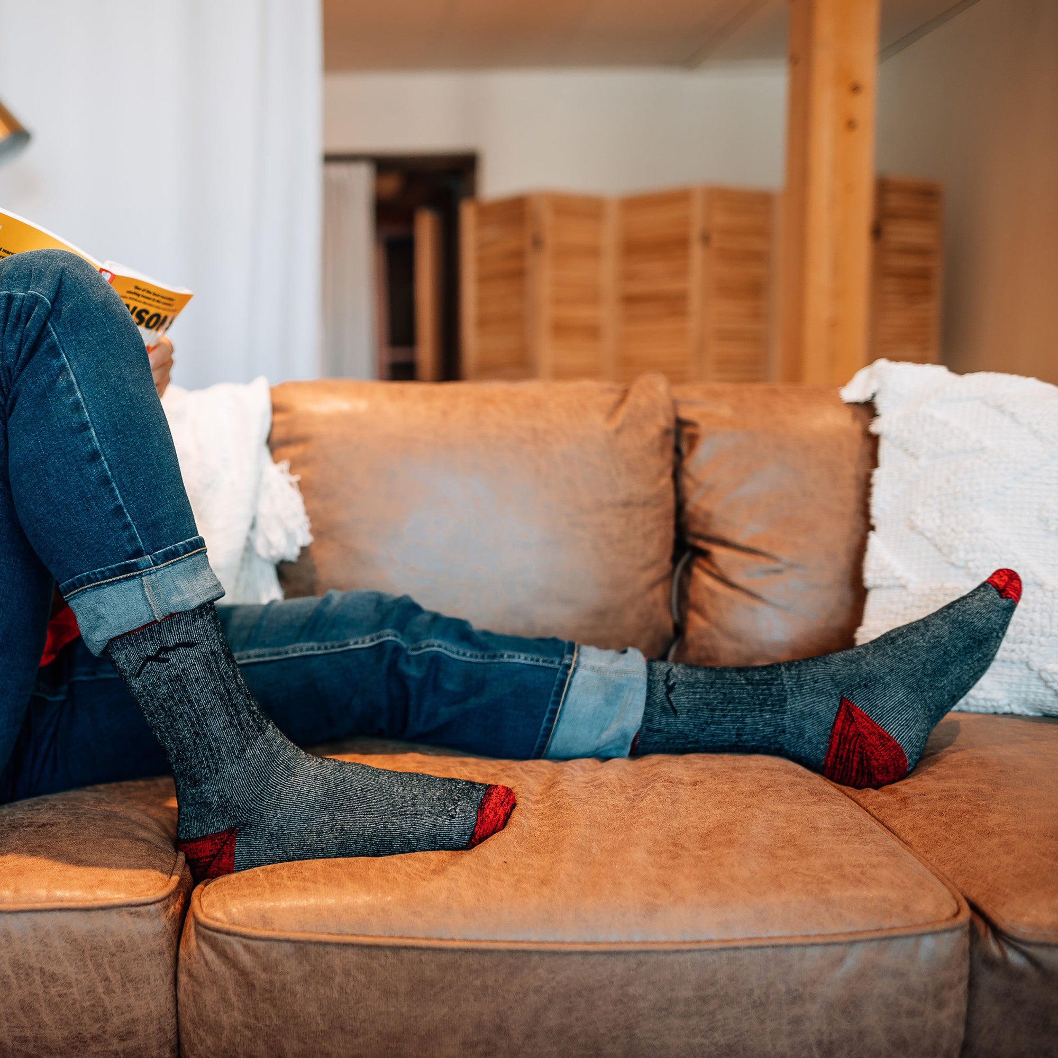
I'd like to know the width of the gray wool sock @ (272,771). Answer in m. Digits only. 0.12
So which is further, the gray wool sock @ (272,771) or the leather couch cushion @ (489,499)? leather couch cushion
